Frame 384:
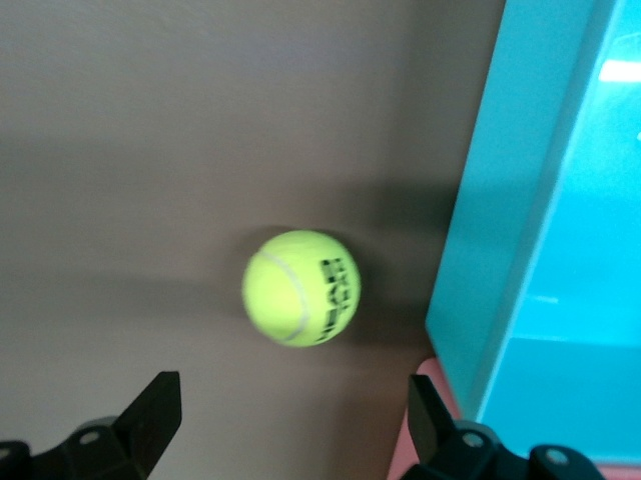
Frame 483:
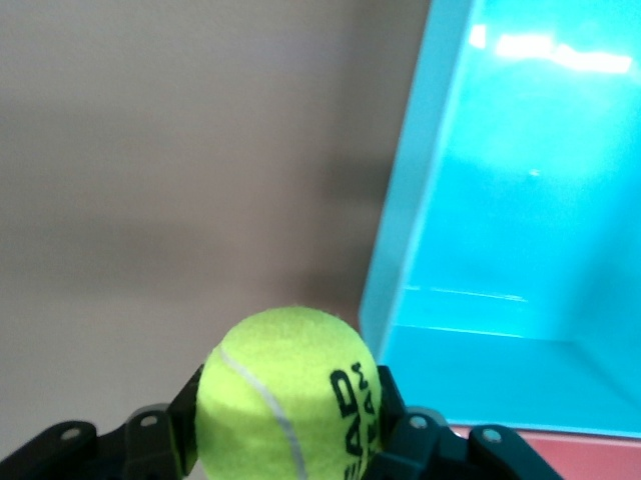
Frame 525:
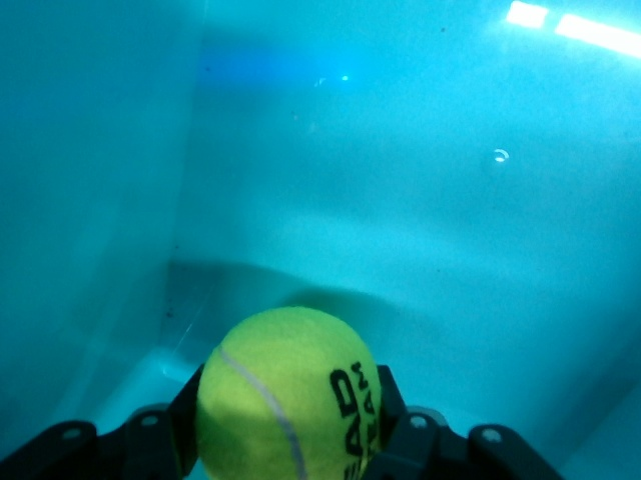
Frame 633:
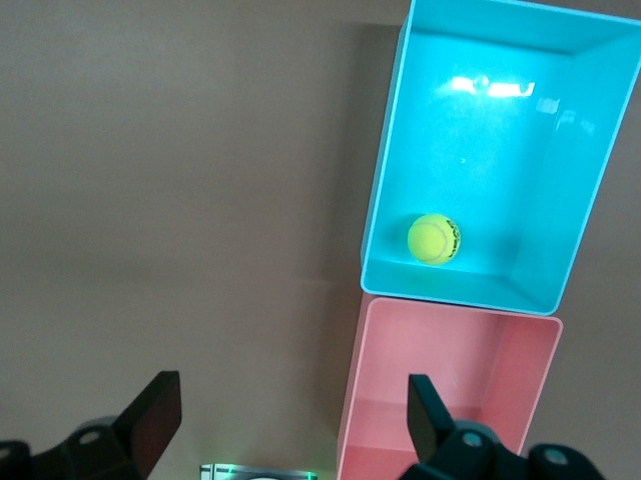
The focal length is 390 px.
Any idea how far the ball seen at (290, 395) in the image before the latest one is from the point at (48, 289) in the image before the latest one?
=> 0.072 m
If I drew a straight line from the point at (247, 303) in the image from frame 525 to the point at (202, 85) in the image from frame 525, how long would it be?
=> 0.091 m
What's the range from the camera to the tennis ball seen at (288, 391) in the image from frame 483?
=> 0.115 m
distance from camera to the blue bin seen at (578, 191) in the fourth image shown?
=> 0.446 m
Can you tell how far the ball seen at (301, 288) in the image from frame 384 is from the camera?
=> 0.201 m
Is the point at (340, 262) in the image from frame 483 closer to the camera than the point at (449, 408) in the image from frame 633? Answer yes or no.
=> yes
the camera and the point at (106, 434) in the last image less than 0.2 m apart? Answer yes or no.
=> yes
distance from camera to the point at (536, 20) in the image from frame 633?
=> 0.392 m
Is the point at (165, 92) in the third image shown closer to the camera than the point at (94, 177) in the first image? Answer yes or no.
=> yes
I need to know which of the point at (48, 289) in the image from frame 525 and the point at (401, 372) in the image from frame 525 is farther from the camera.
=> the point at (401, 372) in the image from frame 525
